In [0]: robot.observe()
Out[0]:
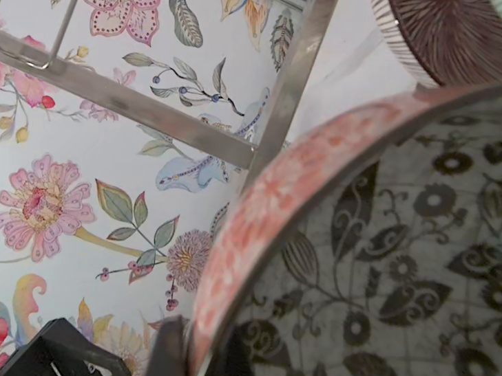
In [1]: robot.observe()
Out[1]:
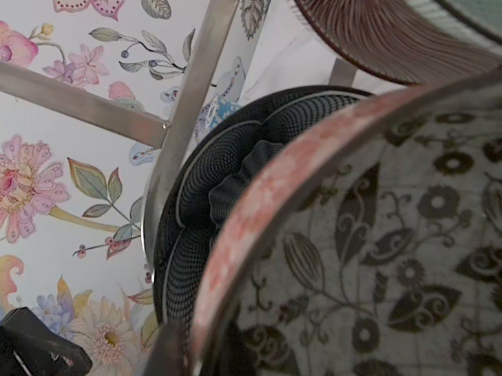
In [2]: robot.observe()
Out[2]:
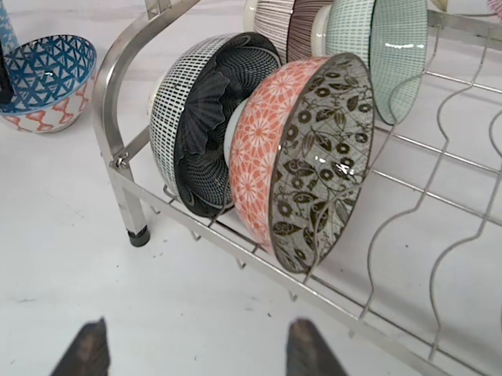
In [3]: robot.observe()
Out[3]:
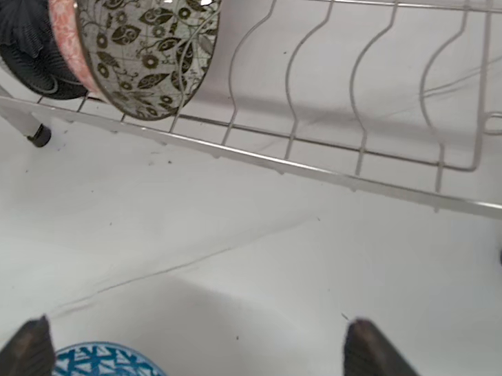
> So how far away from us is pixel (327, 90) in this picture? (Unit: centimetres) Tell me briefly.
In camera coordinates, pixel (327, 90) has a depth of 30.1cm.
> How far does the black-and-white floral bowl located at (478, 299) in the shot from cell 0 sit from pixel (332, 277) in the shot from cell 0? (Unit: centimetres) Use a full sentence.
From pixel (332, 277) in the shot from cell 0 to the black-and-white floral bowl located at (478, 299) in the shot from cell 0 it is 4.2cm.
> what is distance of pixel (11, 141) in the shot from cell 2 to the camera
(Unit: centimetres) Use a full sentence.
Pixel (11, 141) in the shot from cell 2 appears at a camera distance of 44.2cm.
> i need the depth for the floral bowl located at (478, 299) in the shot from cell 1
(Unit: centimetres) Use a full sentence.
Relative to the camera, the floral bowl located at (478, 299) in the shot from cell 1 sits at a depth of 14.6cm.
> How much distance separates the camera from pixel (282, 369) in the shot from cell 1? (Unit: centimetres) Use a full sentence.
Along the camera's viewing axis, pixel (282, 369) in the shot from cell 1 is 13.5cm out.
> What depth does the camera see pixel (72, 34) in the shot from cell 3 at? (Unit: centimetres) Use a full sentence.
The distance between the lens and pixel (72, 34) in the shot from cell 3 is 18.5cm.
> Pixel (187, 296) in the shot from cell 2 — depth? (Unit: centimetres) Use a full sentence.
Pixel (187, 296) in the shot from cell 2 has a depth from the camera of 33.8cm.
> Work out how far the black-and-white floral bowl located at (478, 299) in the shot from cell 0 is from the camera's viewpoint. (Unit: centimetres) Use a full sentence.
The distance between the camera and the black-and-white floral bowl located at (478, 299) in the shot from cell 0 comes out to 14.8cm.
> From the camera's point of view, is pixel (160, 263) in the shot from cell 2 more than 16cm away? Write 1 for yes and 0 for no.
1
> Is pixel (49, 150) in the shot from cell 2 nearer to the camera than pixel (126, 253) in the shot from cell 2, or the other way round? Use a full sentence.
Between pixel (126, 253) in the shot from cell 2 and pixel (49, 150) in the shot from cell 2, the one more in the foreground is pixel (126, 253) in the shot from cell 2.
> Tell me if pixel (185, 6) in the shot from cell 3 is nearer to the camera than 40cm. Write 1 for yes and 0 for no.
1
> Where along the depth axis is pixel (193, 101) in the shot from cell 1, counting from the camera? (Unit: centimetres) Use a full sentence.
From the lens, pixel (193, 101) in the shot from cell 1 is about 20.9cm away.
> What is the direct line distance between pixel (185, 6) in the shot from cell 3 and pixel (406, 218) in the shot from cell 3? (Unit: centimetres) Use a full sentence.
The distance of pixel (185, 6) in the shot from cell 3 from pixel (406, 218) in the shot from cell 3 is about 17.1cm.
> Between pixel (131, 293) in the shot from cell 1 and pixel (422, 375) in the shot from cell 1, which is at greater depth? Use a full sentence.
Of pixel (131, 293) in the shot from cell 1 and pixel (422, 375) in the shot from cell 1, the more distant from the viewpoint is pixel (131, 293) in the shot from cell 1.
